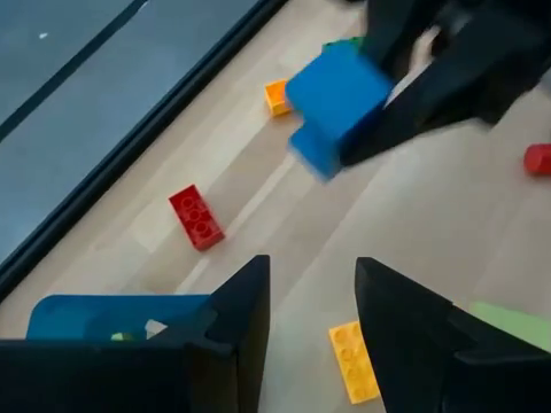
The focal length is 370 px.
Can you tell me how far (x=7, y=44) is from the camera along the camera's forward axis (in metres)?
1.777

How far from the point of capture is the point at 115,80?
5.148 feet

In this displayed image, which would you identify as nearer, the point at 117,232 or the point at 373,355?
the point at 373,355

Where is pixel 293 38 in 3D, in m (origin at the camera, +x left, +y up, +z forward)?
(-0.023, 0.224, 0.495)

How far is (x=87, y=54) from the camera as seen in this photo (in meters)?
1.706

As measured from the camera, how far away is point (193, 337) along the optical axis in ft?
0.199

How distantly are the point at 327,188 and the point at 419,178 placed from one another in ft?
0.325

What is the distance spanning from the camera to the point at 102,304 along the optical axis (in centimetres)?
33.4

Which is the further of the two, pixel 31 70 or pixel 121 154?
pixel 31 70

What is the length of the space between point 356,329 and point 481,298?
0.413ft

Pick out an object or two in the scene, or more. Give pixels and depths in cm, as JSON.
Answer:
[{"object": "teal tray", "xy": [117, 316], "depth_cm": 34.5}, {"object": "red brick", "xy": [196, 218], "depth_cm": 38.4}]

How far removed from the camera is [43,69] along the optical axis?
1.690 meters

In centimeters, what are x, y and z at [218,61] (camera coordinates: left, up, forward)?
(7.3, 18.7, 47.8)

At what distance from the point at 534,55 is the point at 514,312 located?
0.263m

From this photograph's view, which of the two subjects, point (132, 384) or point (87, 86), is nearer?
point (132, 384)

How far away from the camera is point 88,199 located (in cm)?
41.8

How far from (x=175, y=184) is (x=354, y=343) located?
256 mm

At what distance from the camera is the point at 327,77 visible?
138 mm
